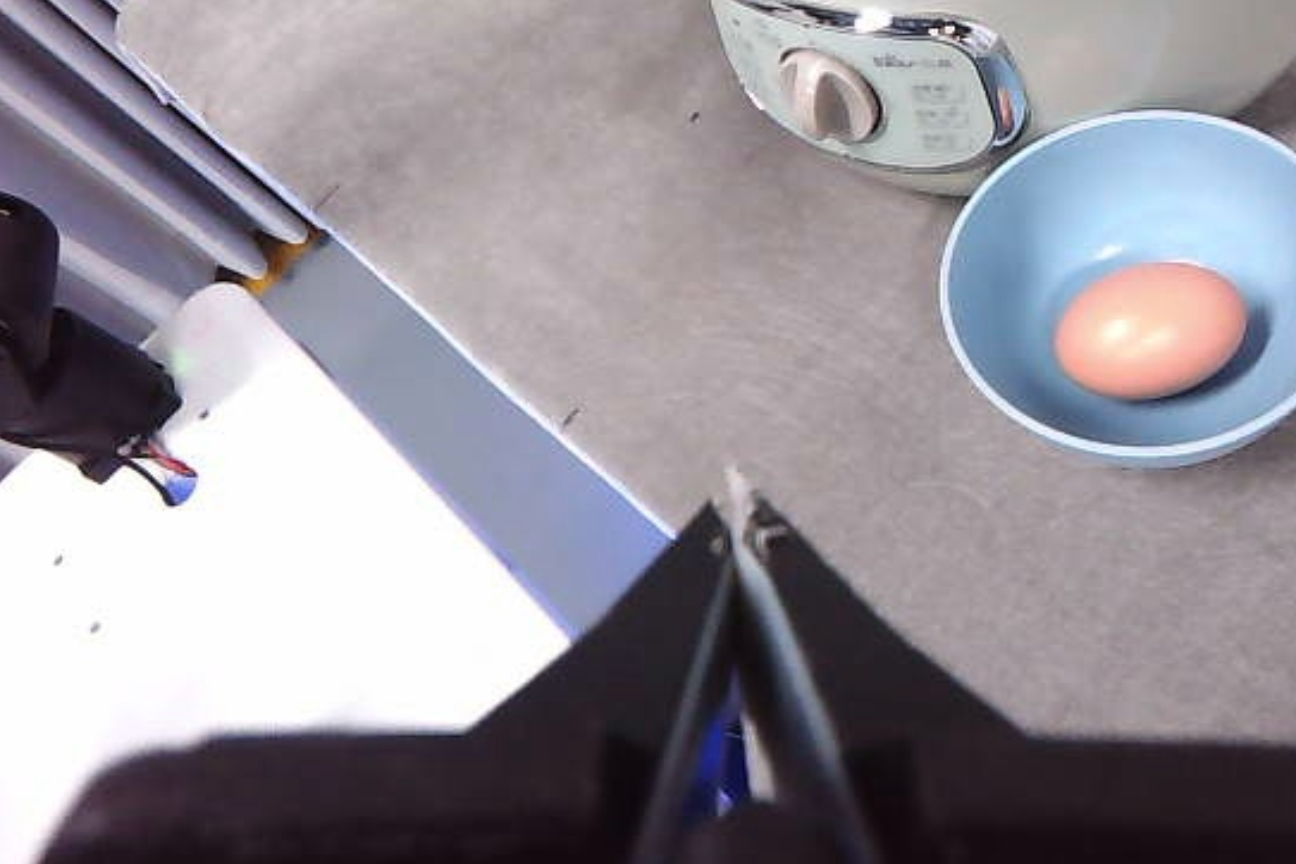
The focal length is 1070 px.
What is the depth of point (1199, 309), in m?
0.333
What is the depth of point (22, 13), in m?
1.296
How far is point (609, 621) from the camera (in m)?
0.097
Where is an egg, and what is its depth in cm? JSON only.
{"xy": [1146, 330], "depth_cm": 33.7}
